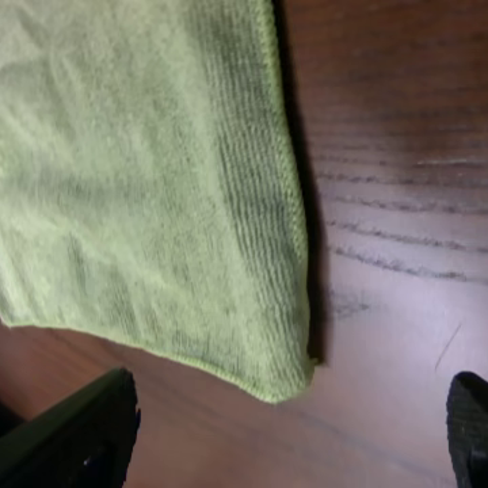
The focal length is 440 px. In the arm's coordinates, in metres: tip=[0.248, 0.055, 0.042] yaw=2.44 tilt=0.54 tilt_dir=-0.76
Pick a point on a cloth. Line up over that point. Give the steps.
Cloth: pixel (95, 107)
Going straight down, the gripper lands at: (381, 293)
Error right in the image: about -0.131 m
Error up in the image: about 0.049 m
Image right, in the arm's axes = (cos(yaw), sin(yaw)) = (cos(2.44), sin(2.44)) = (-0.764, 0.645)
Image up, in the arm's axes = (-sin(yaw), cos(yaw)) = (-0.645, -0.764)
Move = error right * image right + error up * image up = -0.131 * (-0.764, 0.645) + 0.049 * (-0.645, -0.764) = (0.068, -0.122) m
New position = tip + move = (0.248, 0.055) + (0.068, -0.122) = (0.316, -0.067) m
Distance to move = sqrt(0.068^2 + (-0.122)^2) = 0.140 m
Already lined up (within 0.02 m)? 0.140 >= 0.02, so no
